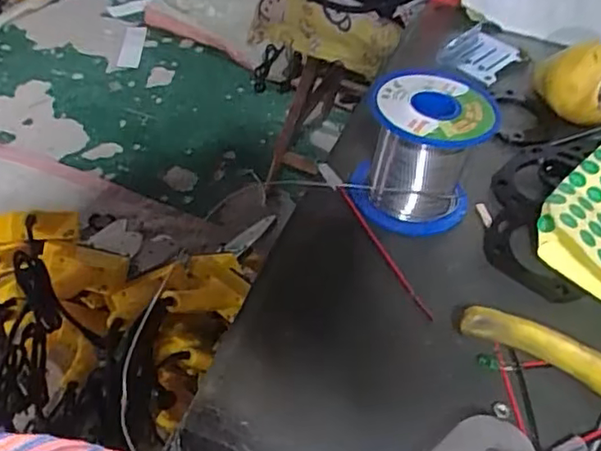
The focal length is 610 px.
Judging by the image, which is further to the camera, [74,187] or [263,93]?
[263,93]

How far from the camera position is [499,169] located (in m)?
0.382

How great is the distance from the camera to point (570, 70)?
43.7 centimetres

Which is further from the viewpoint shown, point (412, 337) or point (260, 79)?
point (260, 79)

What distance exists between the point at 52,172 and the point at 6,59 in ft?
2.132

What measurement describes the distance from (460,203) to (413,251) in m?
0.044

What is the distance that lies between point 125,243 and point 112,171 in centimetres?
46.7

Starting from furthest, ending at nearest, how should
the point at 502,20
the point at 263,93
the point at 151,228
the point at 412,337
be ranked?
the point at 263,93, the point at 151,228, the point at 502,20, the point at 412,337

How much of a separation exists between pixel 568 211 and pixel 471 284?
6.1cm

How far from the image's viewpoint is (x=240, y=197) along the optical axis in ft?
4.781

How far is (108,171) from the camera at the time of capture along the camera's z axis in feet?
4.825

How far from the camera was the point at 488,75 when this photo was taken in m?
0.457

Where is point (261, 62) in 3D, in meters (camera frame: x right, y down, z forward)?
(-0.118, -0.494, 1.847)

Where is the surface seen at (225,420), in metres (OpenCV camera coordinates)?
(-0.031, 0.081, 0.252)

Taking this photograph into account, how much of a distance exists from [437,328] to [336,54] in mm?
901

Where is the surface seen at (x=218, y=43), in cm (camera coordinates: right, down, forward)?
(-26.6, -59.2, 196.5)

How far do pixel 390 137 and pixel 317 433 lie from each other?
0.510ft

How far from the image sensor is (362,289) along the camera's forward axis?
30.7 centimetres

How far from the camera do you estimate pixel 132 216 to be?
1295mm

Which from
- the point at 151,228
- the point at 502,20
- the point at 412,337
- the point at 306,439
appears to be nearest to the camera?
the point at 306,439

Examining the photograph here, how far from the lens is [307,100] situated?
124.8 cm

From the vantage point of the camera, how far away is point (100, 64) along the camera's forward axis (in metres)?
1.833

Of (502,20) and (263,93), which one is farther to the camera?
(263,93)
